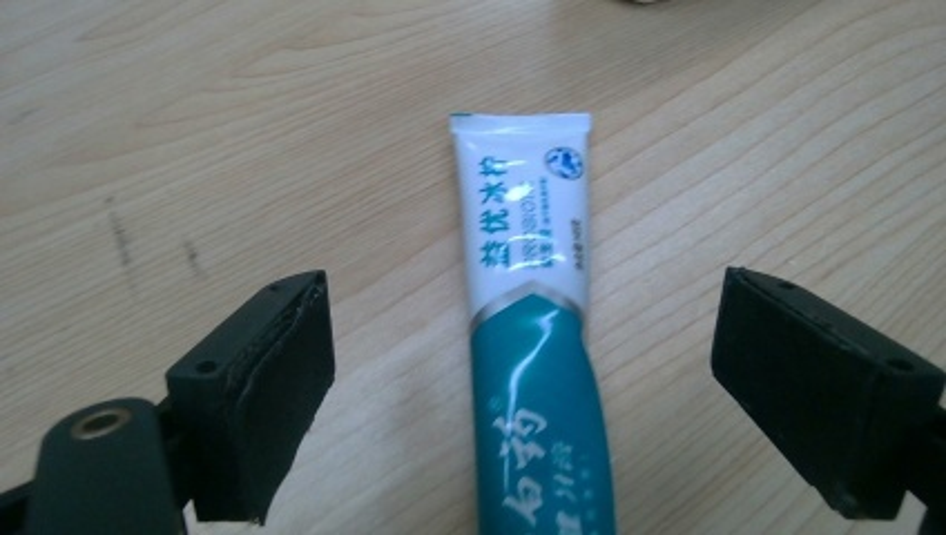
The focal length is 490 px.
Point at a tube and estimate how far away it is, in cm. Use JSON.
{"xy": [543, 462], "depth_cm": 11.3}
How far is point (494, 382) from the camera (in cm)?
12.1
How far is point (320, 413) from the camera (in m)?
0.141
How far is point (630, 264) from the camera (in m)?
0.150
